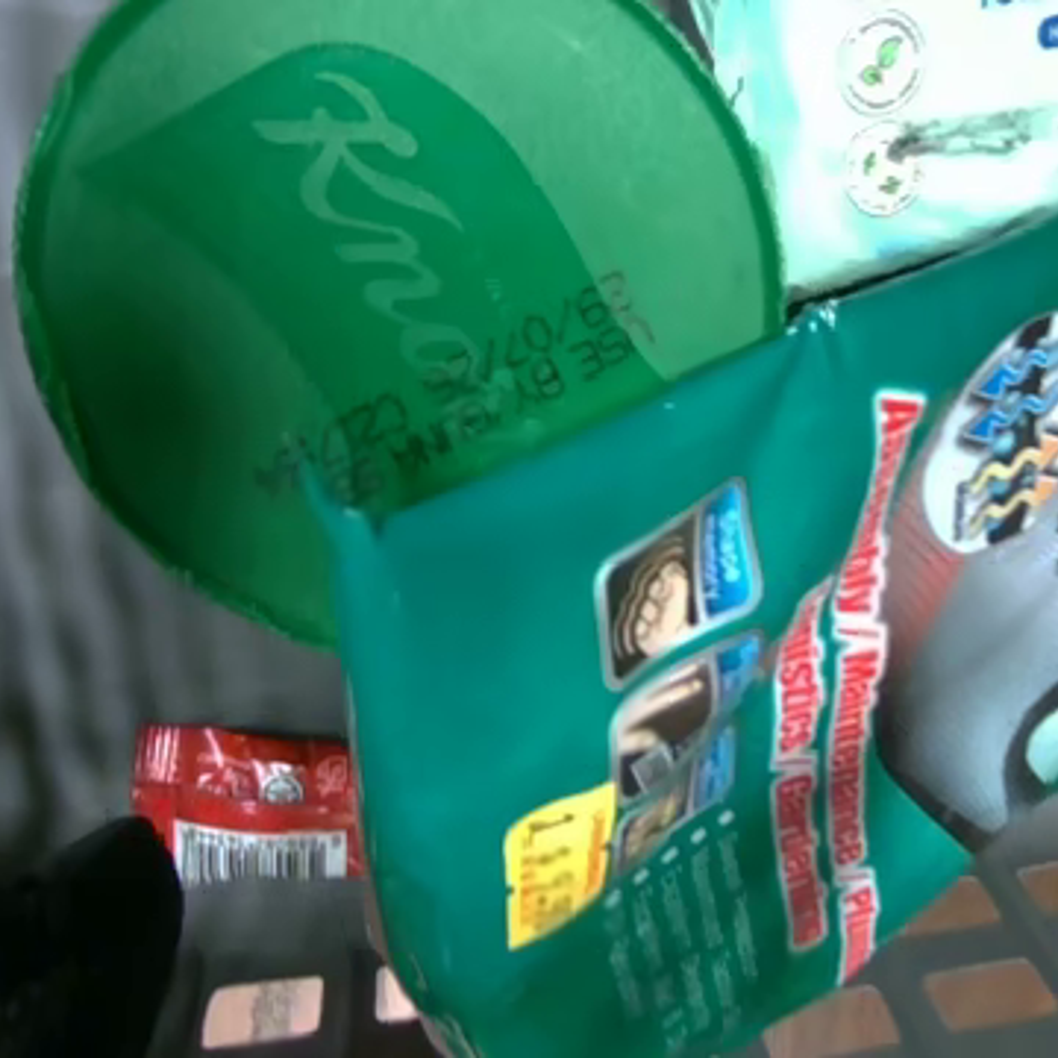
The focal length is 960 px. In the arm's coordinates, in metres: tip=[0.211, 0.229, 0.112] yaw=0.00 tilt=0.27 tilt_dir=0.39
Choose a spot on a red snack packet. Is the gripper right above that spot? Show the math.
Red snack packet: at (242, 794)
Going straight down, the gripper lands at: (544, 536)
Offset right in the picture: about -0.061 m
Offset up in the picture: about -0.049 m
Picture right, in the arm's axes = (cos(yaw), sin(yaw)) = (cos(0.00), sin(0.00)) = (1.000, 0.000)
Picture up, in the arm's axes = (-sin(yaw), cos(yaw)) = (0.000, 1.000)
Move = offset right * picture right + offset up * picture up = -0.061 * (1.000, 0.000) + (-0.049) * (0.000, 1.000) = (-0.061, -0.049) m
Goal = tip + move = (0.211, 0.229) + (-0.061, -0.049) = (0.150, 0.180) m
Length of the move = sqrt((-0.061)^2 + (-0.049)^2) = 0.078 m
Lined up (within 0.02 m)? 0.078 >= 0.02, so no
